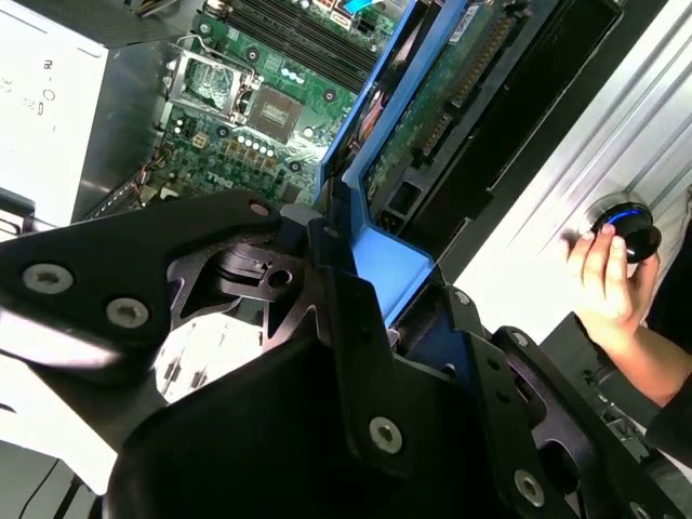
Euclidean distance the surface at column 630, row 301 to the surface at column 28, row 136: 56.1 centimetres
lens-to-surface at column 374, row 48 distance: 36.2 centimetres
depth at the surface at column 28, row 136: 26.2 centimetres
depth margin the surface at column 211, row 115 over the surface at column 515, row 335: 27.0 centimetres
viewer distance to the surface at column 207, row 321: 52.1 centimetres
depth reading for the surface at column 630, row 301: 46.4 centimetres
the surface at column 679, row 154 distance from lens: 44.2 centimetres
